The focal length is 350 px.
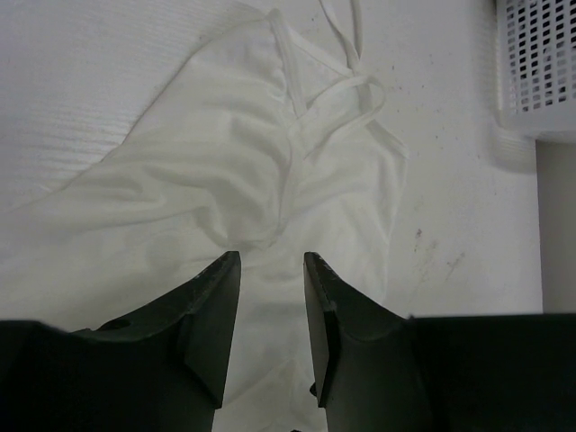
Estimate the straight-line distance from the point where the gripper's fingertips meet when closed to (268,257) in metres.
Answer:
0.083

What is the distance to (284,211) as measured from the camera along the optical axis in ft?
0.791

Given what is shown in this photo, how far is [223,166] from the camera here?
212 millimetres

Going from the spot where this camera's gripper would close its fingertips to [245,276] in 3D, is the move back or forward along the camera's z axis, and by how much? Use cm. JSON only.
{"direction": "forward", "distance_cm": 7.1}

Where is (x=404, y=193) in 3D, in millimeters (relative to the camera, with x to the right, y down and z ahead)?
(117, -27, 334)

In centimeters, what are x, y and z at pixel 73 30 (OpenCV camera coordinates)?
(-9.8, -9.0, 16.3)

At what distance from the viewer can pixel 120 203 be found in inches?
6.89

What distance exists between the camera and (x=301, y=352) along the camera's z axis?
0.248 meters

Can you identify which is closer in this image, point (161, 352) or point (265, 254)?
point (161, 352)

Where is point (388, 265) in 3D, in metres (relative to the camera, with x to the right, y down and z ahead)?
(0.096, 0.039, 0.315)

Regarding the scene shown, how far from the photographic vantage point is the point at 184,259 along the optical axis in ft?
0.642

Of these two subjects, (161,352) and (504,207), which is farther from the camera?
(504,207)

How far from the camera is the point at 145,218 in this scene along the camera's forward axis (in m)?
0.182

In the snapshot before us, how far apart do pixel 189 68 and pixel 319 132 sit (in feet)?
0.345

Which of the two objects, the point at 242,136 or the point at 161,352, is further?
the point at 242,136

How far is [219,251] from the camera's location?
209 millimetres

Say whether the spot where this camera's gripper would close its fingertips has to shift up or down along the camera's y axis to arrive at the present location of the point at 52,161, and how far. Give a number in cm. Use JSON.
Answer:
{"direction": "up", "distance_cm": 4.4}

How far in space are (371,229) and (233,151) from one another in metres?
0.144

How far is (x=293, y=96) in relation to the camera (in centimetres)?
24.8

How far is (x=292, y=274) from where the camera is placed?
0.801 feet

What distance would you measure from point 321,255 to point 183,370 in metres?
0.195

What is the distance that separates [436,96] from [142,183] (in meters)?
0.327

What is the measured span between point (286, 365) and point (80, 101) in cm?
19.9

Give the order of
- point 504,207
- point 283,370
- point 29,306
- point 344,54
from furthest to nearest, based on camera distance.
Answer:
point 504,207
point 344,54
point 283,370
point 29,306

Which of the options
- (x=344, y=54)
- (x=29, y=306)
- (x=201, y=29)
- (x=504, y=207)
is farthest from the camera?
(x=504, y=207)

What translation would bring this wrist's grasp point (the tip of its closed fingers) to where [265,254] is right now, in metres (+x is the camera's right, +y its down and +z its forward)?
(-0.005, 0.005, 0.081)

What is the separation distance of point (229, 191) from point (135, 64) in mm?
84
